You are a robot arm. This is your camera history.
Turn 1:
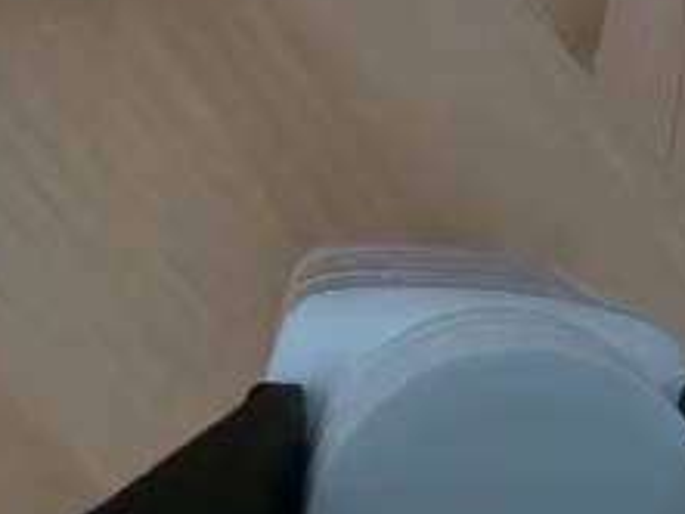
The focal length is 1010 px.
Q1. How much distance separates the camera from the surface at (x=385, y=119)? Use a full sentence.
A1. Measured from the camera, the surface at (x=385, y=119) is 0.18 metres away.

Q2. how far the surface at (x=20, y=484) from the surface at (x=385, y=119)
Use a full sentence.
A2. From the surface at (x=20, y=484) to the surface at (x=385, y=119) it is 0.09 metres.

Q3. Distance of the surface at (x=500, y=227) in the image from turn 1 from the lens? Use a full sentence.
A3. From the look of it, the surface at (x=500, y=227) in the image from turn 1 is 0.18 metres from the camera.

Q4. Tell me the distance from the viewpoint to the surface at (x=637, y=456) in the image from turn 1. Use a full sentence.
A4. Relative to the camera, the surface at (x=637, y=456) in the image from turn 1 sits at a depth of 0.09 metres.

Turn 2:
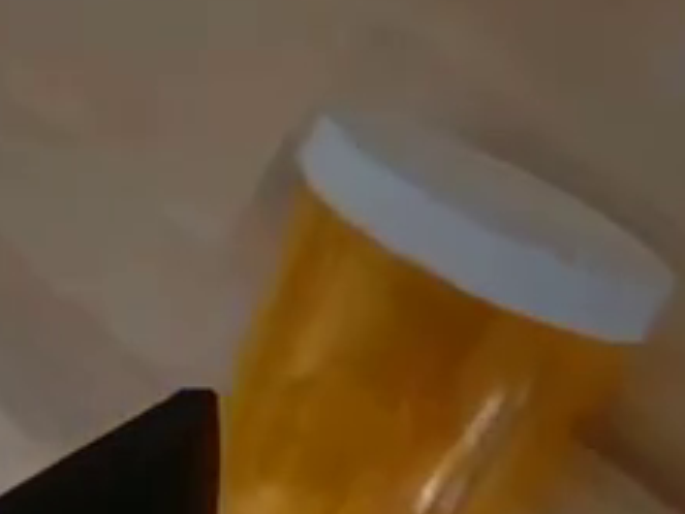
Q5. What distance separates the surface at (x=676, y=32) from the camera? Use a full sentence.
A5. The z-distance from the camera to the surface at (x=676, y=32) is 0.13 metres.

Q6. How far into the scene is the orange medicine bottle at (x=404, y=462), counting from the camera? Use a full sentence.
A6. The distance between the lens and the orange medicine bottle at (x=404, y=462) is 0.12 metres.

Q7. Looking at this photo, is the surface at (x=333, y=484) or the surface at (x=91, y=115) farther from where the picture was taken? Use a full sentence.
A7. Checking the surface at (x=333, y=484) against the surface at (x=91, y=115), the farther from the camera turns out to be the surface at (x=91, y=115).

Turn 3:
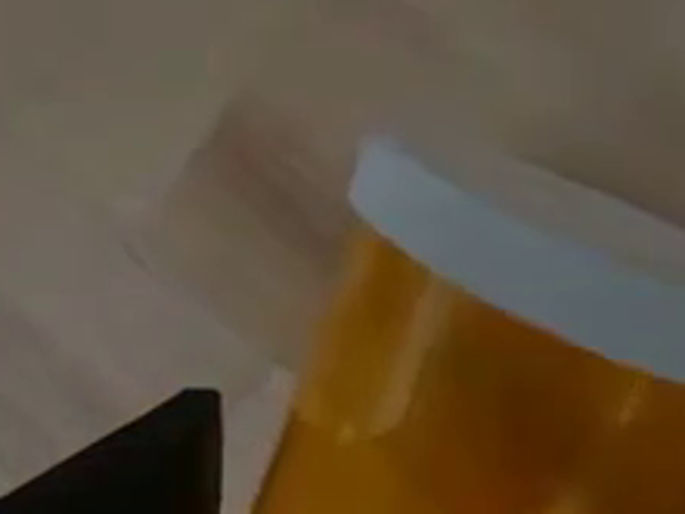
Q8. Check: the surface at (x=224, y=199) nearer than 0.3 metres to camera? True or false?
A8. True

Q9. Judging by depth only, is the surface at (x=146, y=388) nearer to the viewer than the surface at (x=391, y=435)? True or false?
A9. False

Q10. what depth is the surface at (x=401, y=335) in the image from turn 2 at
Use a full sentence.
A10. The estimated depth of the surface at (x=401, y=335) in the image from turn 2 from the camera is 0.12 metres.

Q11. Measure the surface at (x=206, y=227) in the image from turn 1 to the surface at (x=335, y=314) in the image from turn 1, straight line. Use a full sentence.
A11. The 3D distance between the surface at (x=206, y=227) in the image from turn 1 and the surface at (x=335, y=314) in the image from turn 1 comes to 0.08 metres.

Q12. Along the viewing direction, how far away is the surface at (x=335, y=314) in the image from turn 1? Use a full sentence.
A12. Looking through the camera, the surface at (x=335, y=314) in the image from turn 1 is about 0.11 metres away.

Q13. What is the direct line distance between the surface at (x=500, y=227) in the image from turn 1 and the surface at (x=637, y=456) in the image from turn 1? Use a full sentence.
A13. Taking depth into account, the surface at (x=500, y=227) in the image from turn 1 and the surface at (x=637, y=456) in the image from turn 1 are 0.10 metres apart.

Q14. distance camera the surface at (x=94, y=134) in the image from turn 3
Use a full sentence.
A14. The picture puts the surface at (x=94, y=134) in the image from turn 3 at a depth of 0.14 metres.

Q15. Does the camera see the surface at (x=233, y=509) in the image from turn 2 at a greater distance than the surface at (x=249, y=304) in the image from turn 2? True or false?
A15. False

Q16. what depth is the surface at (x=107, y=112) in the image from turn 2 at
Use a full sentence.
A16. From the look of it, the surface at (x=107, y=112) in the image from turn 2 is 0.16 metres from the camera.

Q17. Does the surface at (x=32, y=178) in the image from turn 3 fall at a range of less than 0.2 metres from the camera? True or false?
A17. True

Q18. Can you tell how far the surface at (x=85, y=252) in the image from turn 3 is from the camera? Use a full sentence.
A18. The surface at (x=85, y=252) in the image from turn 3 is at a depth of 0.14 metres.

